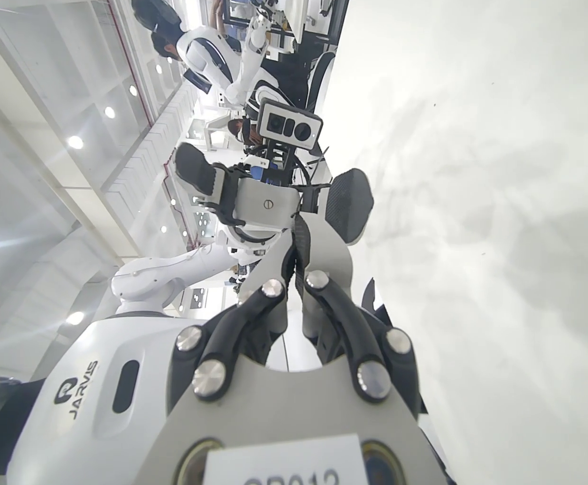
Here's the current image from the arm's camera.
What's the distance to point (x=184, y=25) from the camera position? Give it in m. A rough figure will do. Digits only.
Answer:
1.2
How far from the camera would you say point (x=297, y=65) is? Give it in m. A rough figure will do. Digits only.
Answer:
2.1
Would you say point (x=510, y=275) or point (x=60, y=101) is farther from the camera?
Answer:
point (x=60, y=101)
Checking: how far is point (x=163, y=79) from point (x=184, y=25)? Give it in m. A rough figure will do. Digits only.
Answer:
5.0
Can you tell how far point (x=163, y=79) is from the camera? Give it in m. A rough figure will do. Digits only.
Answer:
4.8
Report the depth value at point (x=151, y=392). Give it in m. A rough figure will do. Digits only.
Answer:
0.4
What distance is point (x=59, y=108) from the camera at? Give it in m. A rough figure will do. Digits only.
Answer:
3.1
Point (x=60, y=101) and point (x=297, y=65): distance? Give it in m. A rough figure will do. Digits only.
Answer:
3.7
